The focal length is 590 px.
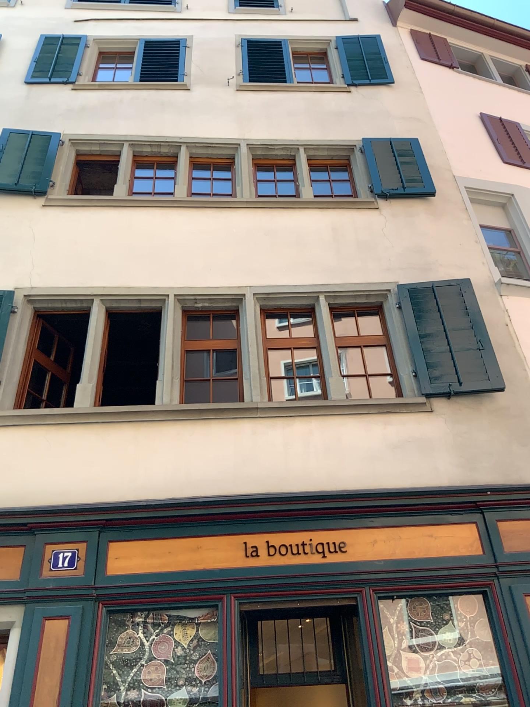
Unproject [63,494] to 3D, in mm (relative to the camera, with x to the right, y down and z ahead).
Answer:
(-1632, 1148, 4758)

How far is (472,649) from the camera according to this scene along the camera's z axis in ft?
14.1

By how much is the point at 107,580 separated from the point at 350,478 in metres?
2.06

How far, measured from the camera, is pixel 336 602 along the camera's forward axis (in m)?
4.41

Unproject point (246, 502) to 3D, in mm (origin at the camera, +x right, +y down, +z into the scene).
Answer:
(-163, 1203, 4711)

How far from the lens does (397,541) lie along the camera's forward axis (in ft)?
15.2

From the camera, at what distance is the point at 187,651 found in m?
4.32

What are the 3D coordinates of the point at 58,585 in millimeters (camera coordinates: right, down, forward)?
(-1548, 1738, 4395)

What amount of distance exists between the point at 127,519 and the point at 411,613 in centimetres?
228

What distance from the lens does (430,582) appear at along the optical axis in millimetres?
4488

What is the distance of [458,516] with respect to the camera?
470cm

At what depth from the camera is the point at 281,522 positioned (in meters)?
4.70

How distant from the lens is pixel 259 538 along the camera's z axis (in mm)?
4629

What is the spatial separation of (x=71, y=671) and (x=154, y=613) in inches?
26.1

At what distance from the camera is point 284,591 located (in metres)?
4.45
